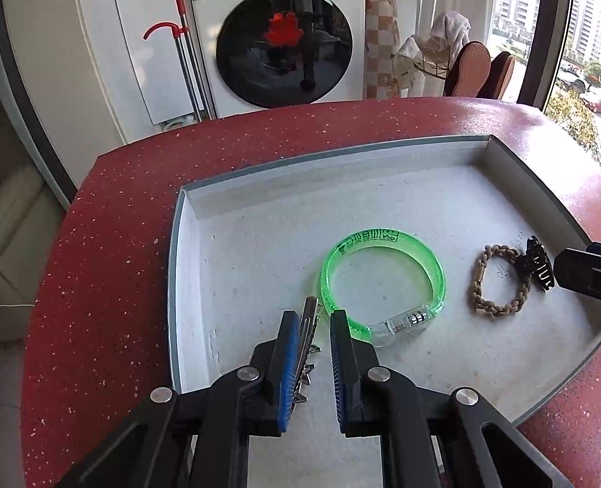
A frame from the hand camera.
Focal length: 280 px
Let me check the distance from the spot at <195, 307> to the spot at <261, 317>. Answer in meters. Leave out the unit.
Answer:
0.043
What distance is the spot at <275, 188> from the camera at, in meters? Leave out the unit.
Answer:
0.215
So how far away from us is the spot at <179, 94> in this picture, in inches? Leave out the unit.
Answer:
35.3
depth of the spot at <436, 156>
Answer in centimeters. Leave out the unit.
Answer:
22.6
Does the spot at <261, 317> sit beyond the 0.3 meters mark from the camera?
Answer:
nope
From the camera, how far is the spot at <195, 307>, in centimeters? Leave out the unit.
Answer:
16.6
